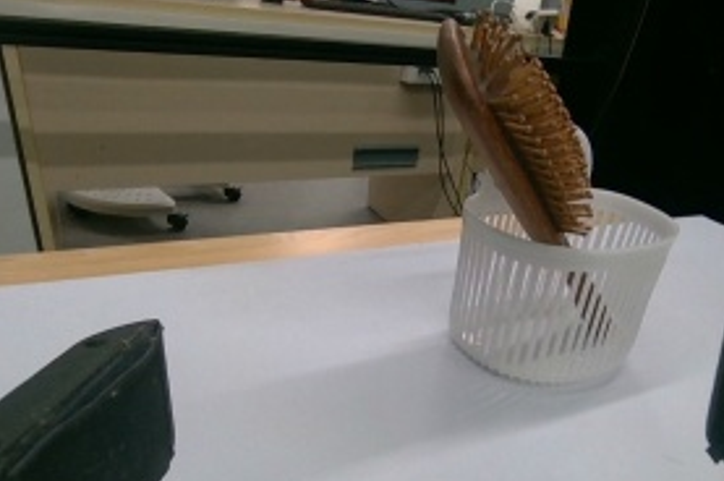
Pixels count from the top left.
Compute the depth of the brown wooden hairbrush at (x=500, y=90) in camera coordinates. Measure in cm. Reply in plain English.
Answer:
That's 24.6 centimetres.
Work out how long the brown wooden hairbrush at (x=500, y=90) is. Measure in cm. Reply in plain English.
Answer:
Around 11.0 centimetres, longest side.
